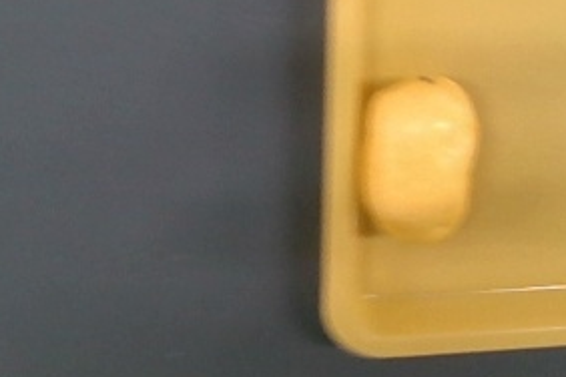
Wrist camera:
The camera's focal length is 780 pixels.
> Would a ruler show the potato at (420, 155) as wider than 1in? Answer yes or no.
yes
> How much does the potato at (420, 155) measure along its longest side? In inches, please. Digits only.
3.4
